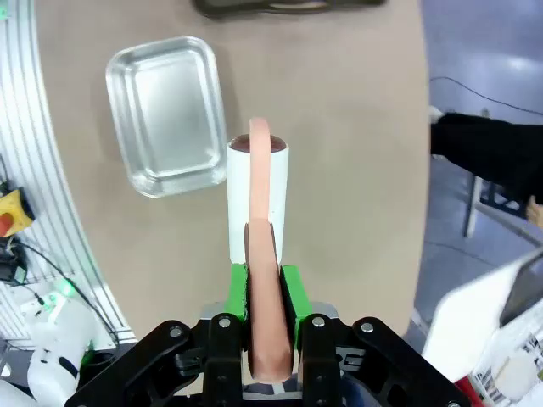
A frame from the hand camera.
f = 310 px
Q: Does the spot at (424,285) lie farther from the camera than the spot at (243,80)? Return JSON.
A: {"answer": true}
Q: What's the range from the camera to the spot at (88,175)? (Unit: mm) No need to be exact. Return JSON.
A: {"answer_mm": 386}
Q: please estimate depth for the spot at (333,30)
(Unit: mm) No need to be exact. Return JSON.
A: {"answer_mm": 386}
